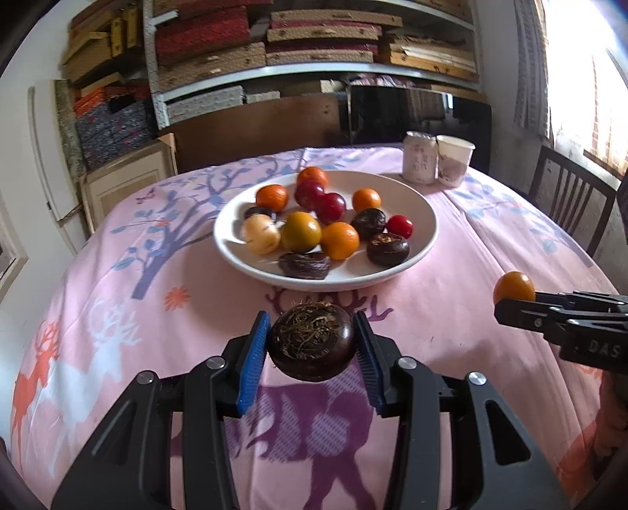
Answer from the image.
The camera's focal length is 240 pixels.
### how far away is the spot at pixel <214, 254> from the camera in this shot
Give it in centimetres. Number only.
27.1

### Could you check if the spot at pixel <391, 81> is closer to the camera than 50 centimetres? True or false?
false

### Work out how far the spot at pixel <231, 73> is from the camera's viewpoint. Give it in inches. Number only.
32.9

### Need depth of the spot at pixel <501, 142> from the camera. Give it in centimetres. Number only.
102.7

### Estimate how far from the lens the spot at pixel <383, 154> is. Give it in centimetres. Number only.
52.6

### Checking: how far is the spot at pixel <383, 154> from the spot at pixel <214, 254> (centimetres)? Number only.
45.8

